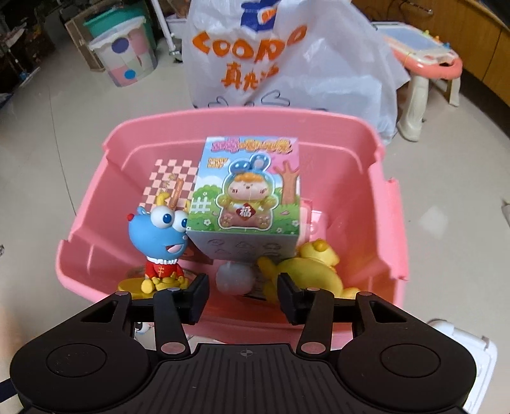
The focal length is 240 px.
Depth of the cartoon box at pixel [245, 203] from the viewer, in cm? approx. 17.3 centimeters
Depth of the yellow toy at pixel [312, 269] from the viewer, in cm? approx. 17.8 centimeters
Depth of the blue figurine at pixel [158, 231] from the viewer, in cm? approx. 17.0 centimeters
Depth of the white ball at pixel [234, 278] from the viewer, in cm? approx. 20.2 centimeters
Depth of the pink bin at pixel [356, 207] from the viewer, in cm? approx. 20.0 centimeters
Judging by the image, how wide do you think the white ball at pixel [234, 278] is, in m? approx. 0.034 meters
